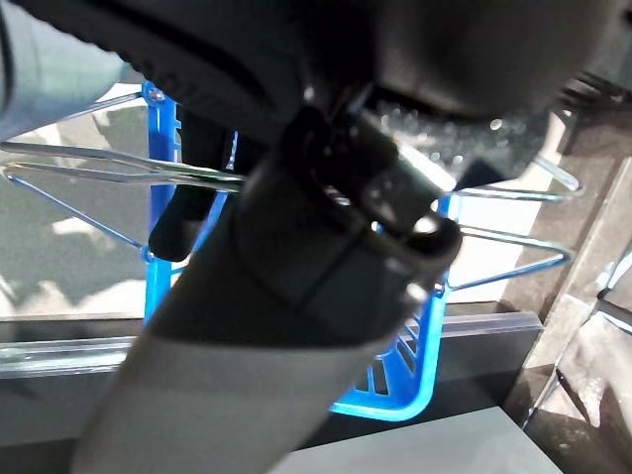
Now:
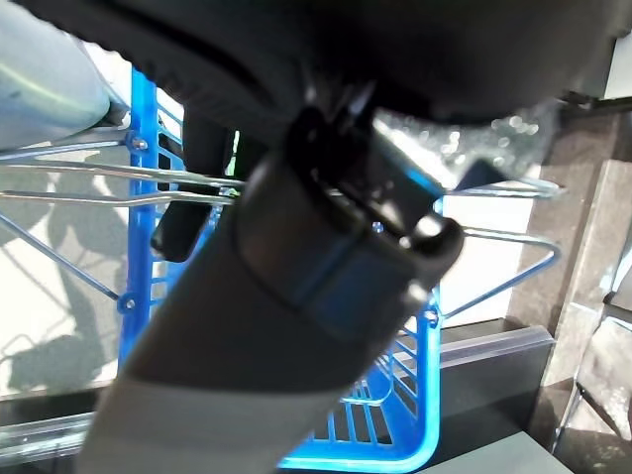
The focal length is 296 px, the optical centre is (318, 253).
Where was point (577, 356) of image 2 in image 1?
[561, 344]
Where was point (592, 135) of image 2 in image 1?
[619, 130]
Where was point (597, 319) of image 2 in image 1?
[588, 313]
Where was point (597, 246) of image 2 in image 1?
[602, 242]
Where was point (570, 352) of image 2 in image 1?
[555, 340]
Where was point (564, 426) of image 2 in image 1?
[537, 407]
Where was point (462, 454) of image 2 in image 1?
[439, 419]
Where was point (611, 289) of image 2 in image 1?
[607, 285]
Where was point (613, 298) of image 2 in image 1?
[607, 295]
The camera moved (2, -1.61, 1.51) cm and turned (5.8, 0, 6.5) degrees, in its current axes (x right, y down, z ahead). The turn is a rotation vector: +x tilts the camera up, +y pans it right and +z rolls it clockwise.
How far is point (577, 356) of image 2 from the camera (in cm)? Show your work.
Match in image 1: (561, 344)
Lens distortion: small
With the camera's turn undone = (561, 344) rotated by (-5.8, 0, -6.5) degrees = (580, 348)
Disparity in y = 348 - 356 = -8 px, too small to triangulate
Estimated depth ≈ 82.4 cm
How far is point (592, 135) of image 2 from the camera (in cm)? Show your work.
Match in image 1: (619, 130)
Lens distortion: too large to triangulate
Estimated depth ≈ 68.0 cm
